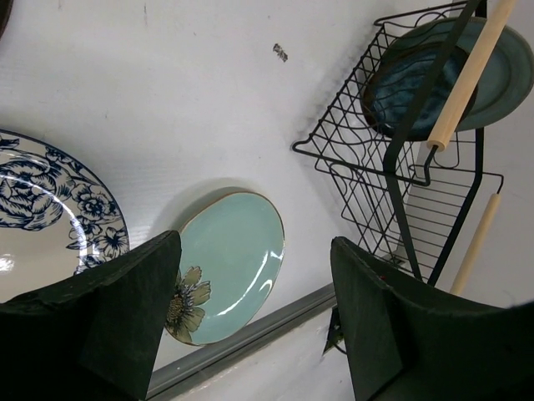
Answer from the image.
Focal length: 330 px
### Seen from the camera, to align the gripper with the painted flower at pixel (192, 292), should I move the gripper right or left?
left

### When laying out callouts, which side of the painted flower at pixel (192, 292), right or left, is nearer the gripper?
right

